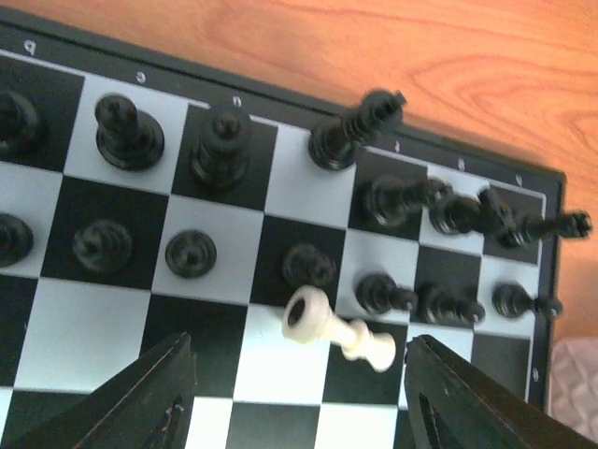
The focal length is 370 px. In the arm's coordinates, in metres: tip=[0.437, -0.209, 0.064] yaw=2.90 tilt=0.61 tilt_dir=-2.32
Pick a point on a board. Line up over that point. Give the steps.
Board: pixel (271, 392)
Going straight down, the gripper lands at: (271, 336)
Error right in the image ≈ 0.000 m
Error up in the image ≈ -0.018 m
Image right, in the arm's axes = (cos(yaw), sin(yaw)) = (cos(2.90), sin(2.90)) = (-0.971, 0.239)
Image up, in the arm's axes = (-sin(yaw), cos(yaw)) = (-0.239, -0.971)
Move = error right × image right + error up × image up = 0.000 × (-0.971, 0.239) + (-0.018) × (-0.239, -0.971) = (0.004, 0.017) m
New position = tip + move = (0.437, -0.209) + (0.004, 0.017) = (0.441, -0.192) m
Distance to move = √(0.004² + 0.017²) = 0.017 m
Lined up before the move (within 0.02 m)? 0.017 < 0.02, so yes
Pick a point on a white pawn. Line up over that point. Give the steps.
White pawn: pixel (310, 322)
Going straight down, the gripper lands at: (271, 336)
Error right in the image ≈ 0.008 m
Error up in the image ≈ 0.007 m
Image right, in the arm's axes = (cos(yaw), sin(yaw)) = (cos(2.90), sin(2.90)) = (-0.971, 0.239)
Image up, in the arm's axes = (-sin(yaw), cos(yaw)) = (-0.239, -0.971)
Move = error right × image right + error up × image up = 0.008 × (-0.971, 0.239) + 0.007 × (-0.239, -0.971) = (-0.009, -0.005) m
New position = tip + move = (0.437, -0.209) + (-0.009, -0.005) = (0.428, -0.214) m
Distance to move = √((-0.009)² + (-0.005)²) = 0.010 m
Lined up before the move (within 0.02 m)? 0.010 < 0.02, so yes
